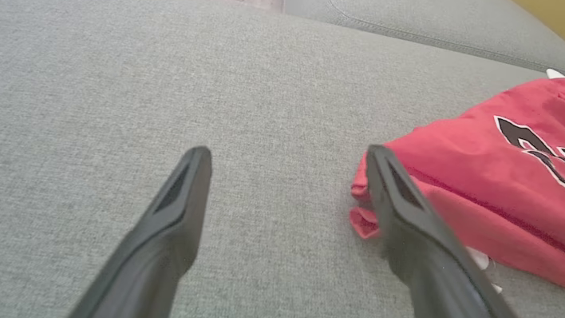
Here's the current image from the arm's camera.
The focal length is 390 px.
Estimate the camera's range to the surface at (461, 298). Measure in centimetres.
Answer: ~6.7 cm
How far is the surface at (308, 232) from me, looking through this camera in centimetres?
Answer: ~20.2 cm
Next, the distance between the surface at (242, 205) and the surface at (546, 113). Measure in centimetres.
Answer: ~26.4 cm
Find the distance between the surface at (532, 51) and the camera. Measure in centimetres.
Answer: ~66.0 cm
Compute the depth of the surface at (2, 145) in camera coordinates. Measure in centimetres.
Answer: ~19.9 cm
